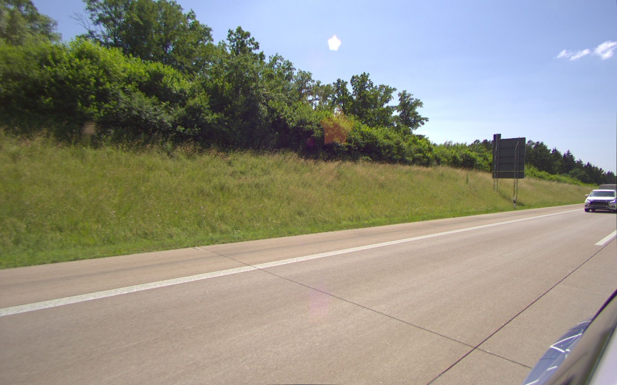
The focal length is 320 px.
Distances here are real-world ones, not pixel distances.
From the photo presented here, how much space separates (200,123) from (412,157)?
22.0 meters

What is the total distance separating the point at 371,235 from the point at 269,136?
535 inches

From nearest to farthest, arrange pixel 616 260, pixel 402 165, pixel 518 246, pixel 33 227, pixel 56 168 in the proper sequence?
1. pixel 616 260
2. pixel 518 246
3. pixel 33 227
4. pixel 56 168
5. pixel 402 165

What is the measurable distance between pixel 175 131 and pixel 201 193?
19.2 feet

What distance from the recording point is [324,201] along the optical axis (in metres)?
17.0

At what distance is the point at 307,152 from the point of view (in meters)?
23.7

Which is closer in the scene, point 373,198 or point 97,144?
point 97,144

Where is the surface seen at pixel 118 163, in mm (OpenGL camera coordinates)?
(-7998, 1068, -13728)

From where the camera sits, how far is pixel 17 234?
8.54m

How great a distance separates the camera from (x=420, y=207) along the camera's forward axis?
21.2 m

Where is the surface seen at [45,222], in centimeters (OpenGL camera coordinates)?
(-720, -91, -887)

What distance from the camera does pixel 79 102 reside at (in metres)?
14.4

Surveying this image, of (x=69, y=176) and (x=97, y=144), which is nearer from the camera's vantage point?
(x=69, y=176)

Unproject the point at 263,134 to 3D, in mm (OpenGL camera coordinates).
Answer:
(-2911, 3721, -22702)

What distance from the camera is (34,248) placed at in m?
8.17

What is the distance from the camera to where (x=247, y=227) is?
12.3m

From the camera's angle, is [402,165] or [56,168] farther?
[402,165]

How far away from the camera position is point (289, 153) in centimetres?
2139

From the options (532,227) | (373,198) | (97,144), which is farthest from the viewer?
(373,198)

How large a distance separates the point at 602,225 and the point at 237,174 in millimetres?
16653

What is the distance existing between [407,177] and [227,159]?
1606 cm

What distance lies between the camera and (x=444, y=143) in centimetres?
4769

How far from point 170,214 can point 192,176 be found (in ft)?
11.9
